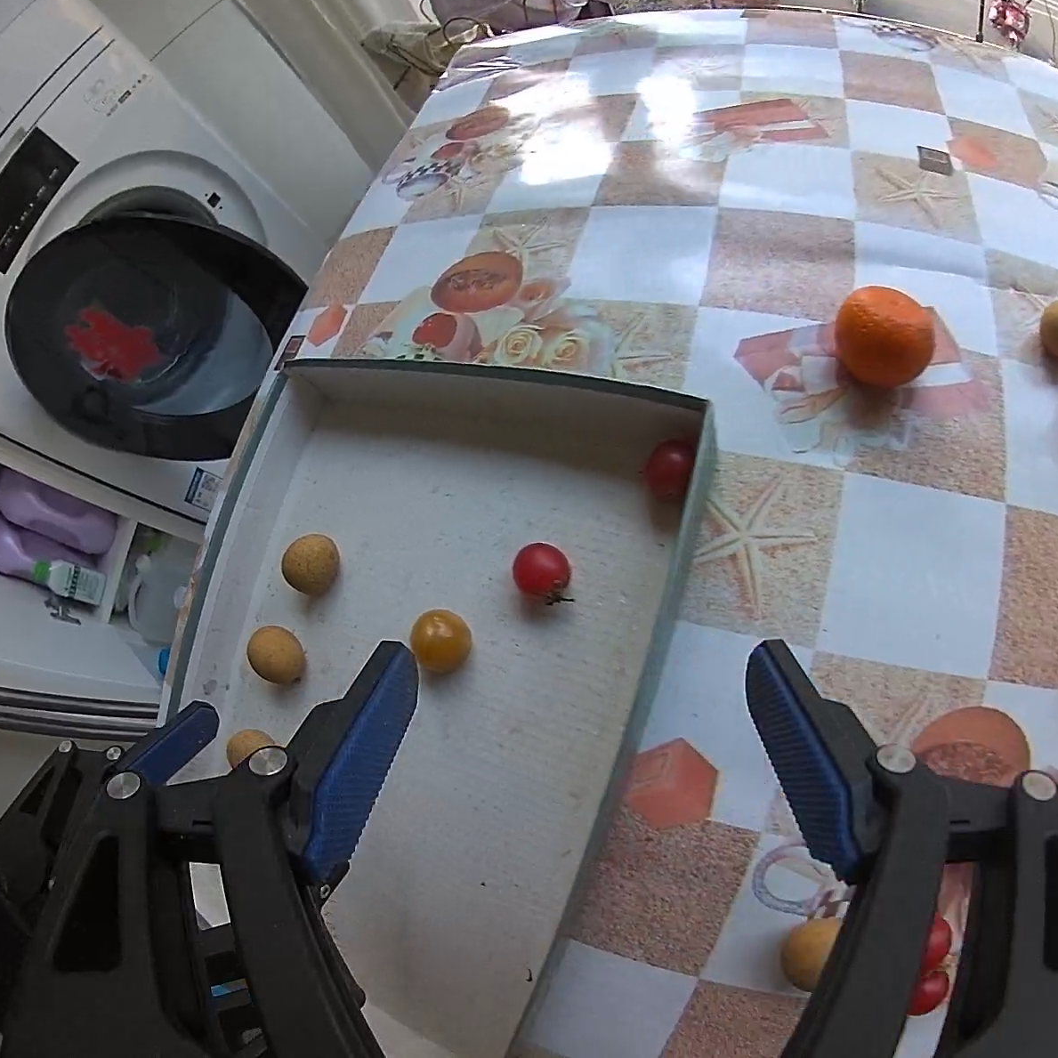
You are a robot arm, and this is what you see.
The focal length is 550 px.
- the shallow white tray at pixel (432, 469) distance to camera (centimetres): 23
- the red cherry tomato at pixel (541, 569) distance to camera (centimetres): 18
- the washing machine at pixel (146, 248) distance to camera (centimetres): 38
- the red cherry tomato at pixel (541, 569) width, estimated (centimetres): 2
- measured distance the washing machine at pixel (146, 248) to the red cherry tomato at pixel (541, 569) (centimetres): 55
